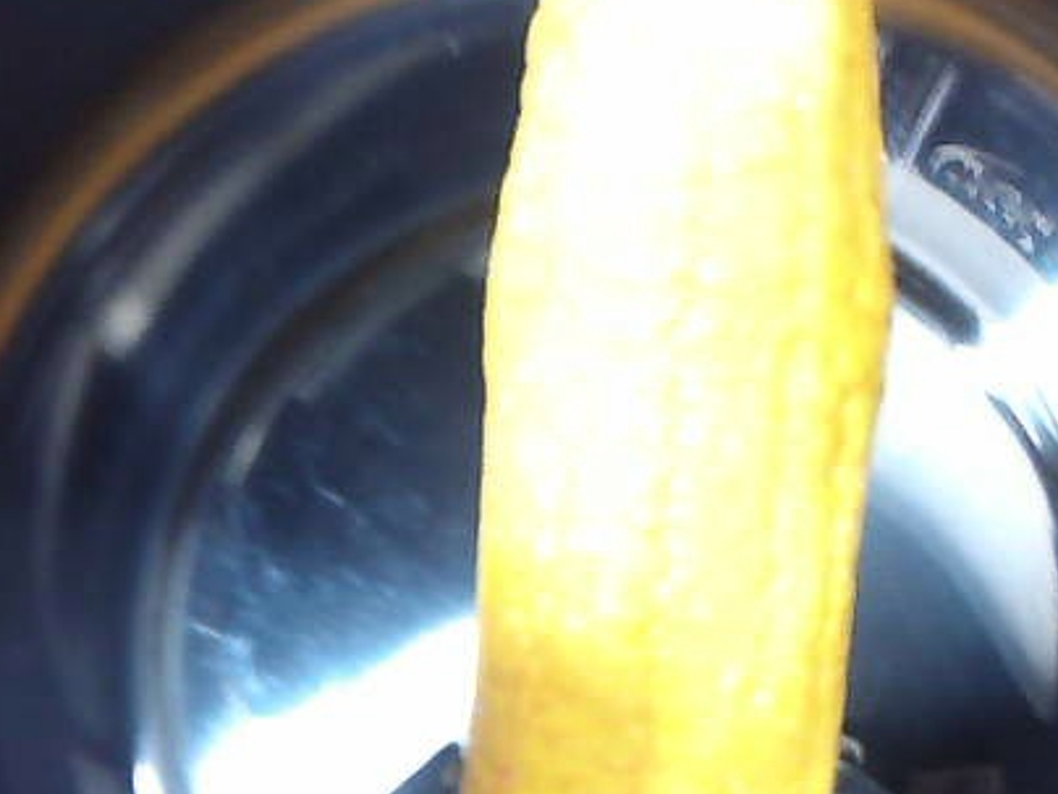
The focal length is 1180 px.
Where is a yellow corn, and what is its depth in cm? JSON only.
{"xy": [669, 580], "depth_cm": 9.3}
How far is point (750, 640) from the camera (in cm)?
9.5
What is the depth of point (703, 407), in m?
0.09
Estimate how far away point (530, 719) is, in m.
0.10
